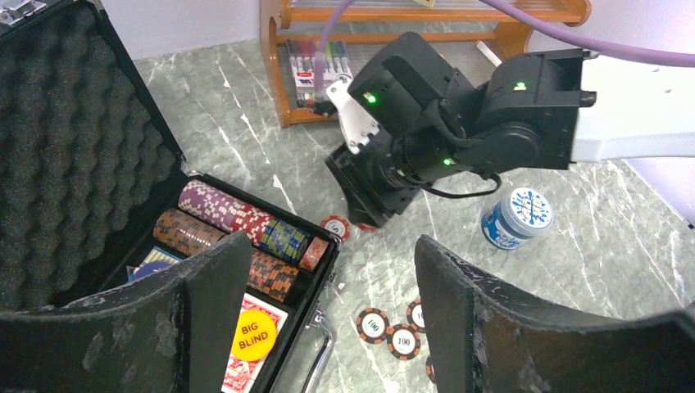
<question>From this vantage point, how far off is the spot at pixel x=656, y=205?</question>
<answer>60.5 centimeters.</answer>
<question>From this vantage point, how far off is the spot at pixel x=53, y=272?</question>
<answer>31.6 centimeters.</answer>
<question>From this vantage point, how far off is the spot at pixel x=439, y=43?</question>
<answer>68.0 centimeters.</answer>
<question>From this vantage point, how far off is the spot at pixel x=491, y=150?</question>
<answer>24.9 centimeters.</answer>
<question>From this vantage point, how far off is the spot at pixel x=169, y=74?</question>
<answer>53.8 centimeters.</answer>
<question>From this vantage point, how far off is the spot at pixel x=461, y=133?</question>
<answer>26.4 centimeters.</answer>
